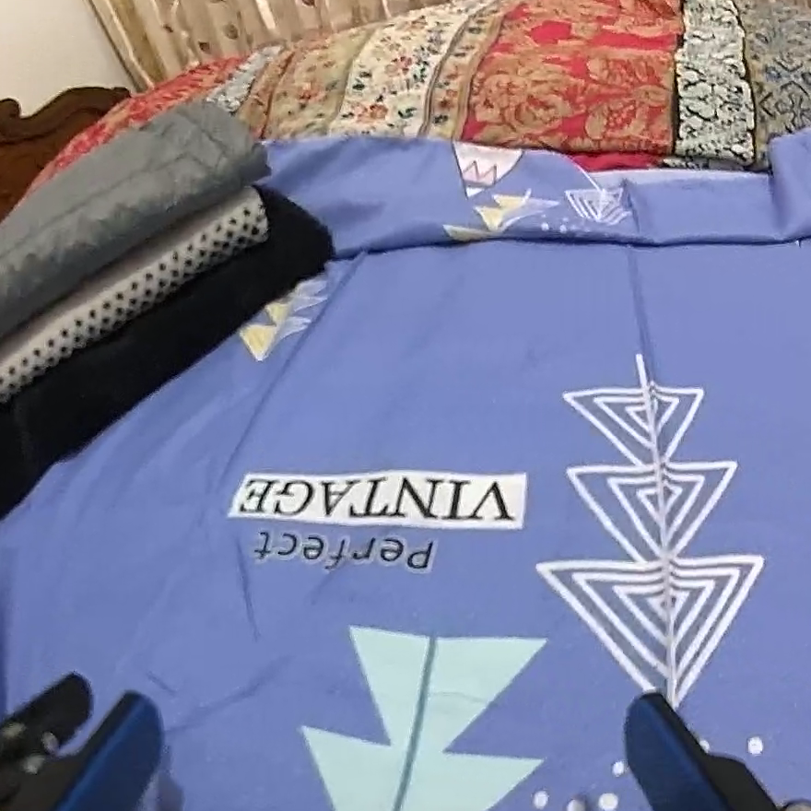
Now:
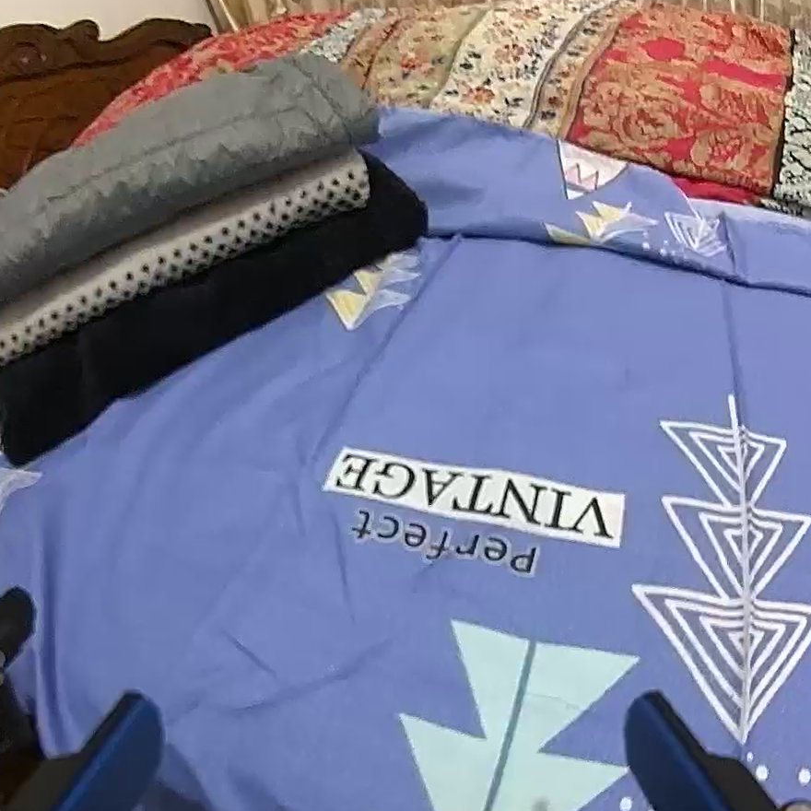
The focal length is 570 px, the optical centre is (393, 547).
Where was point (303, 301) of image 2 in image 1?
[221, 341]
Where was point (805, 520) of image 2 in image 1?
[730, 466]
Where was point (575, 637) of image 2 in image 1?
[477, 627]
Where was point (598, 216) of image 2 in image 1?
[497, 207]
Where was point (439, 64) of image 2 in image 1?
[332, 90]
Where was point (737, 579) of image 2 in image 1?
[655, 540]
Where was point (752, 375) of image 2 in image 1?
[661, 330]
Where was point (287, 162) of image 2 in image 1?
[182, 209]
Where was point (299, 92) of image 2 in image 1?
[187, 140]
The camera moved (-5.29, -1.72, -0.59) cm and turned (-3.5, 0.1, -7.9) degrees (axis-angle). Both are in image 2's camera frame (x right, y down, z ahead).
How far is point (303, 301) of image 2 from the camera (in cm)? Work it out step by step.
In image 1: (221, 341)
Lens distortion: too large to triangulate
Estimated depth ≈ 49.7 cm
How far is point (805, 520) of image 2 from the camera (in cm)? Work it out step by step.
In image 1: (730, 466)
Lens distortion: too large to triangulate
Estimated depth ≈ 25.2 cm
